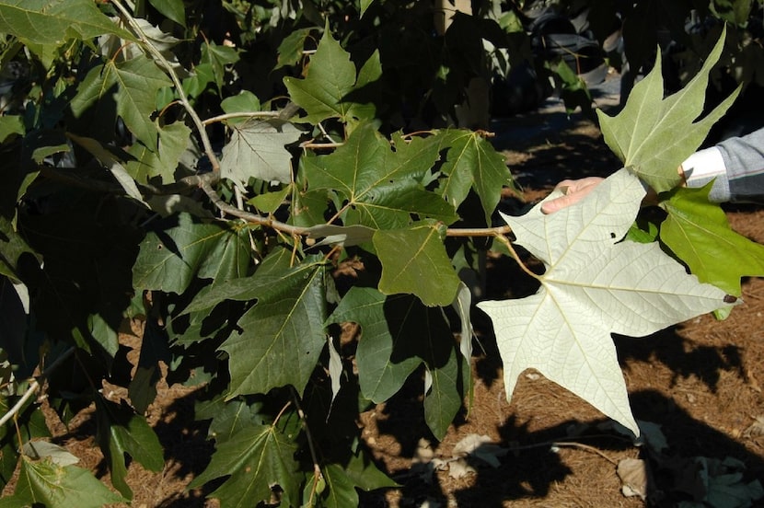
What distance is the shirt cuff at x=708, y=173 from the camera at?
4.7 ft.

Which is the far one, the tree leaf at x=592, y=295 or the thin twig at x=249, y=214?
The thin twig.

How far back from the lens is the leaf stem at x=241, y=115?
5.3 ft.

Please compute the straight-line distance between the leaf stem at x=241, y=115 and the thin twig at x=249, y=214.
0.7 ft.

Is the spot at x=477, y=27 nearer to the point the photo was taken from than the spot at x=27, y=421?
No.

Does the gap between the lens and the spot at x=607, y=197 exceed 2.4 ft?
Yes.

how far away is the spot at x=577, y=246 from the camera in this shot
3.9 ft.

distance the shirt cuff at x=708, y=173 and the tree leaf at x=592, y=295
1.2 ft.

